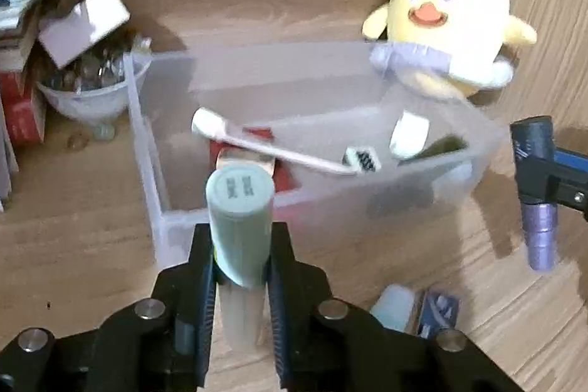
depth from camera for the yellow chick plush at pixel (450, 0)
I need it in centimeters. 34.1 cm
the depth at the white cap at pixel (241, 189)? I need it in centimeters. 9.1 cm
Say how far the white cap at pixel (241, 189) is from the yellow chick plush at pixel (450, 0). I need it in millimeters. 365 mm
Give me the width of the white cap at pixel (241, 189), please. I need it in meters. 0.014 m
